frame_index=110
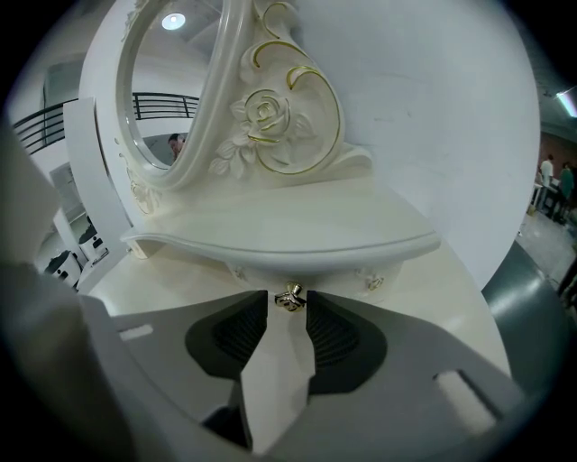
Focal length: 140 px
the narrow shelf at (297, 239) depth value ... 0.084 meters.
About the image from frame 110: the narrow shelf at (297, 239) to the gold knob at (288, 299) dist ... 0.052 meters.
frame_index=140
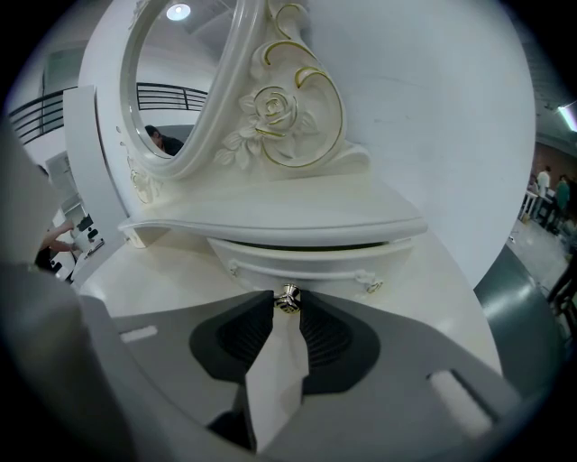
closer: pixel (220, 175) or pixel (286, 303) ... Pixel (286, 303).
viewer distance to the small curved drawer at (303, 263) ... 0.101 meters.
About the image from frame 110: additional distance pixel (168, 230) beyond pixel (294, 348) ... 0.077 meters.
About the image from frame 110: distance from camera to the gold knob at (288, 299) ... 0.100 meters.
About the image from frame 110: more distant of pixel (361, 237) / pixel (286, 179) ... Pixel (286, 179).
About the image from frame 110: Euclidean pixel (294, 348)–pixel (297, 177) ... 0.194 meters.
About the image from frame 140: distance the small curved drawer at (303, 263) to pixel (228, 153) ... 0.215 meters.
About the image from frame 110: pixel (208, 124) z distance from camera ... 0.156 meters.
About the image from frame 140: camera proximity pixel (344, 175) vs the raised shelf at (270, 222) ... The raised shelf at (270, 222).
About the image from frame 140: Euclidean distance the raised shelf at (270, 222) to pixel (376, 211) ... 0.084 meters.
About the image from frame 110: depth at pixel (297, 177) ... 0.180 meters.
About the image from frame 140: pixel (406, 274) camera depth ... 0.125 meters.
